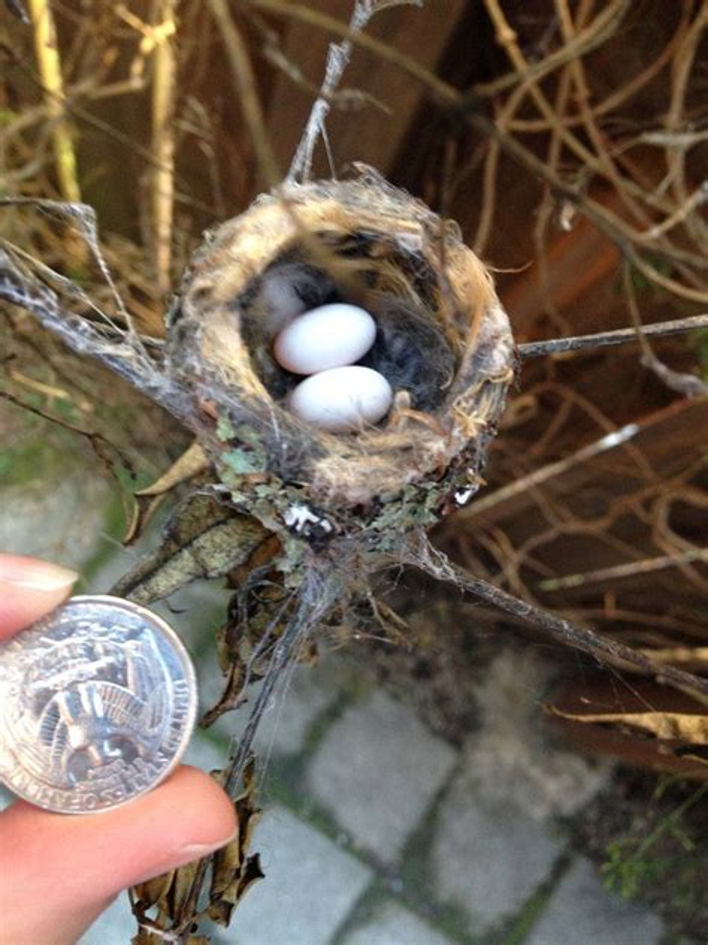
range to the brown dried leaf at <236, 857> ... 155 mm
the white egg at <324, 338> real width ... 8 mm
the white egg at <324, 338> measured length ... 13 mm
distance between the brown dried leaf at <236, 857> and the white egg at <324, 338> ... 65 mm
